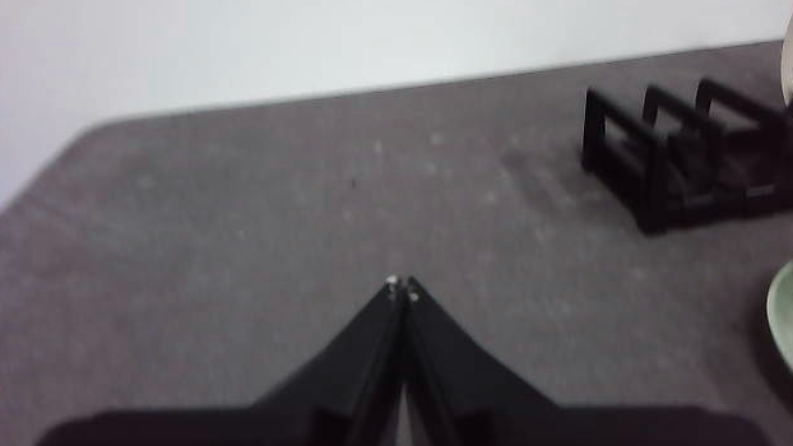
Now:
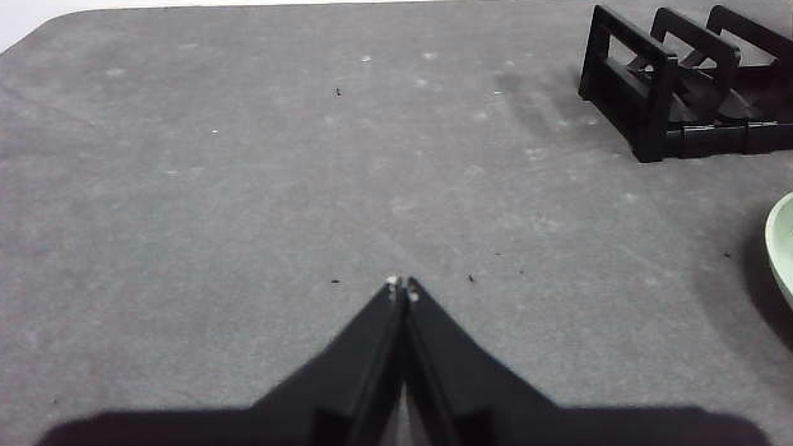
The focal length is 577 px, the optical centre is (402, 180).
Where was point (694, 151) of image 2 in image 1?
[696, 220]
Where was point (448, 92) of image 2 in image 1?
[457, 176]
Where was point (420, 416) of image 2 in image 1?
on the gripper
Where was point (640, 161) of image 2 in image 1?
[645, 235]
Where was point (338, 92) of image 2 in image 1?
[354, 184]
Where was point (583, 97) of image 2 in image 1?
[586, 170]
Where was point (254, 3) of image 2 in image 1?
[270, 99]
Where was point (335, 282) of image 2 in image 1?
hidden
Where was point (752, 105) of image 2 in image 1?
[748, 170]
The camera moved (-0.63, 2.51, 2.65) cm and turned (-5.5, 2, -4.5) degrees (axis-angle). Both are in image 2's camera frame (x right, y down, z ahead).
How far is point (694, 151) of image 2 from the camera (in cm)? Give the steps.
In image 1: (696, 220)
Lens distortion: small
With the camera's turn undone = (696, 220) rotated by (5.5, -2, 4.5) degrees = (668, 186)
Parallax in y = 186 - 151 = 35 px
Pixels from centre = 186 - 180 = 6 px
Depth = (focal length * move down - pixels from centre * move ahead) / parallax = (577 * 2.51 - 6 * 2.65) / 35 = (1448.27 - 15.9) / 35 = 1432.37 / 35 = 40.9 cm
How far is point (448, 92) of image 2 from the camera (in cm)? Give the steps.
In image 1: (457, 176)
Lens distortion: small
With the camera's turn undone = (457, 176) rotated by (5.5, -2, 4.5) degrees = (439, 124)
Parallax in y = 124 - 92 = 32 px
Pixels from centre = 124 - 180 = -56 px
Depth = (focal length * move down - pixels from centre * move ahead) / parallax = (577 * 2.51 - (-56) * 2.65) / 32 = (1448.27 - (-148.4)) / 32 = 1596.67 / 32 = 49.9 cm
